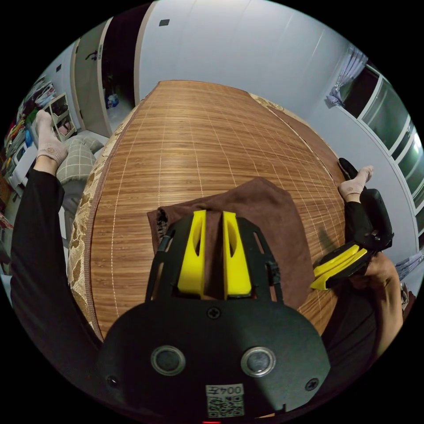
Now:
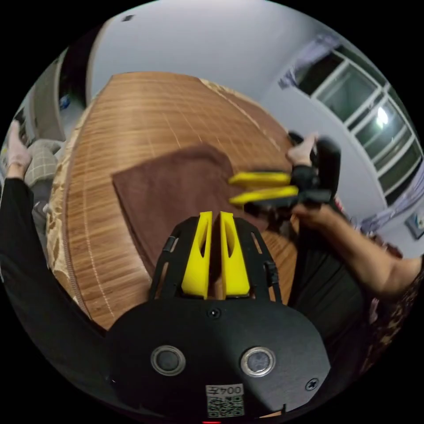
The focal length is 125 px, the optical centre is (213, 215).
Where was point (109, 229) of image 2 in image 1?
[136, 272]
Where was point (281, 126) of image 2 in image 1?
[331, 150]
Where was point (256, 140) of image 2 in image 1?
[311, 169]
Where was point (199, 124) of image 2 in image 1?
[253, 146]
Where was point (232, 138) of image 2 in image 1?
[288, 167]
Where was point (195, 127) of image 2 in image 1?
[249, 150]
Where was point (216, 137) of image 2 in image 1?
[271, 164]
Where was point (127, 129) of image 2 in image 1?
[172, 144]
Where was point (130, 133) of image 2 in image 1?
[175, 150]
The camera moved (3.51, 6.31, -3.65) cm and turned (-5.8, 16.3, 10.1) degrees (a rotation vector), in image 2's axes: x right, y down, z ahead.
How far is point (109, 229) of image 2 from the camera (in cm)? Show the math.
Same point in image 1: (136, 272)
Lens distortion: too large to triangulate
Depth by eye ≈ 15.3 cm
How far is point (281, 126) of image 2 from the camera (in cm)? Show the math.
Same point in image 1: (331, 150)
Lens distortion: too large to triangulate
Depth by eye ≈ 107.8 cm
